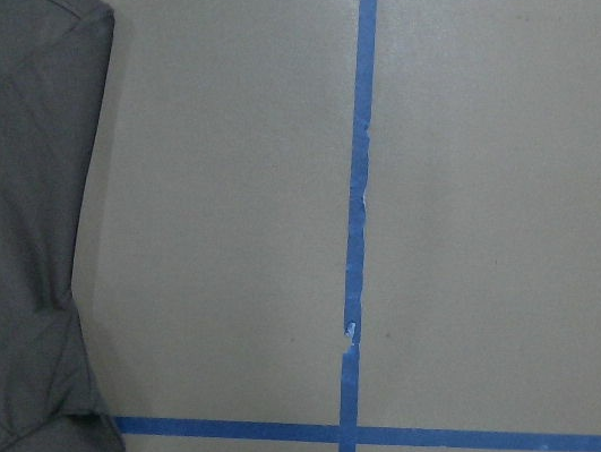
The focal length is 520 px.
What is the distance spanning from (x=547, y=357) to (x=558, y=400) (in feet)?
0.083

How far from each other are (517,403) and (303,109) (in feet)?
0.683

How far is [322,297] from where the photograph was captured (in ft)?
0.980

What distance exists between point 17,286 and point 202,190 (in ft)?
0.388

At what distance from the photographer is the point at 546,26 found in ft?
1.000

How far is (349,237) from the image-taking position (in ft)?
0.985

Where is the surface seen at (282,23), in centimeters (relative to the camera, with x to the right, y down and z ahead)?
(-1.1, -11.8, 30.7)

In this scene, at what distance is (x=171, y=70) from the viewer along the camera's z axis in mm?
307

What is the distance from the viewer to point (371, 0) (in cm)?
30.7

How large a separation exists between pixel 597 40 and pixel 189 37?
238mm

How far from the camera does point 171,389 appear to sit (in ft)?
0.975

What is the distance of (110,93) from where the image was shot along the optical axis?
30.7cm

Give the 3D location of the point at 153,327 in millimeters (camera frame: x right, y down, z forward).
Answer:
(-84, 58, 299)

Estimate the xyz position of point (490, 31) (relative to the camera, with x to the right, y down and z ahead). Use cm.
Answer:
(11.1, -11.3, 30.5)

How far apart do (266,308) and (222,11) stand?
17.4 centimetres

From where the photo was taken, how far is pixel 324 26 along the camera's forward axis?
307 mm

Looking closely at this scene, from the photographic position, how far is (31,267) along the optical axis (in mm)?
300

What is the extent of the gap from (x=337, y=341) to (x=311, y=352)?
0.016m
